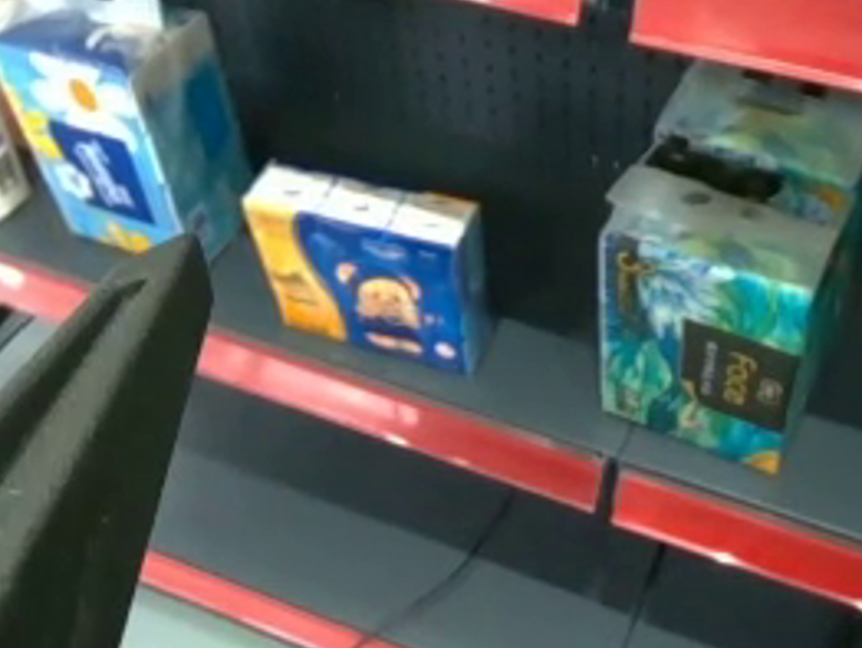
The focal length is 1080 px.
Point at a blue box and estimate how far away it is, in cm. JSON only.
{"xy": [113, 90], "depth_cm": 72.6}
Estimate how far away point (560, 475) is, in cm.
74.7
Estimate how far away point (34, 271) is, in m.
0.850
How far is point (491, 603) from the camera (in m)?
1.021
